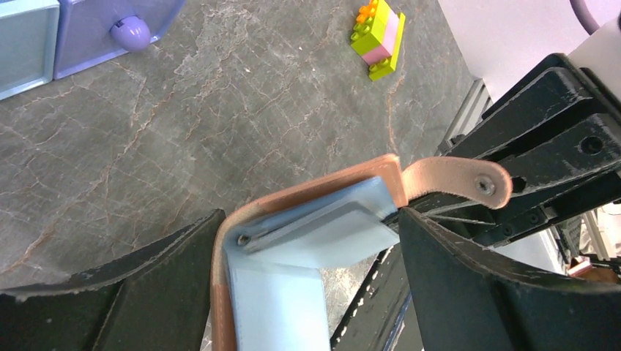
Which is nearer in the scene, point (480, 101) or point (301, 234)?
point (301, 234)

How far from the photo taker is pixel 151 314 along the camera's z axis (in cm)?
8.1

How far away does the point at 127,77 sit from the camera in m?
0.201

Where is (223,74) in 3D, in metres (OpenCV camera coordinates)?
(-0.072, -0.080, 0.248)

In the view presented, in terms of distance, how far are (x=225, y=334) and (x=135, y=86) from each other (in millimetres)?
166

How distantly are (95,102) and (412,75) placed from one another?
391 mm

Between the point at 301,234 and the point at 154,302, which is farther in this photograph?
the point at 301,234

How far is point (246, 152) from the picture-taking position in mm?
250

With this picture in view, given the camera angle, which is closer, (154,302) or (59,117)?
(154,302)

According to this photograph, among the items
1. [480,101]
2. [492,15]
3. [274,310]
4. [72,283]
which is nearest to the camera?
[72,283]

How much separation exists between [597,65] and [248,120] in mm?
215

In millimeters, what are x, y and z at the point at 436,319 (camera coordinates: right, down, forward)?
(40, 47, 103)

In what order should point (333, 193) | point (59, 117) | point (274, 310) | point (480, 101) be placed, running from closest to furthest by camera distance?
point (333, 193) < point (274, 310) < point (59, 117) < point (480, 101)

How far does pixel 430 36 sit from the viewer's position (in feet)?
1.693

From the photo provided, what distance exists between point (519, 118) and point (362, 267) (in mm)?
209

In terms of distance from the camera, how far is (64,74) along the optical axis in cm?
17.5

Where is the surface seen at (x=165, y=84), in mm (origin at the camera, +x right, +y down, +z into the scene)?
(-103, -63, 216)

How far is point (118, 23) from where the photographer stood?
0.528 feet

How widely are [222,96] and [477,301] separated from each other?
0.221 meters

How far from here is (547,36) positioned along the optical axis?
53.5cm

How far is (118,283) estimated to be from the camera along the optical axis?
2.72 inches

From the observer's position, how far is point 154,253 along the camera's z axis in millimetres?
92
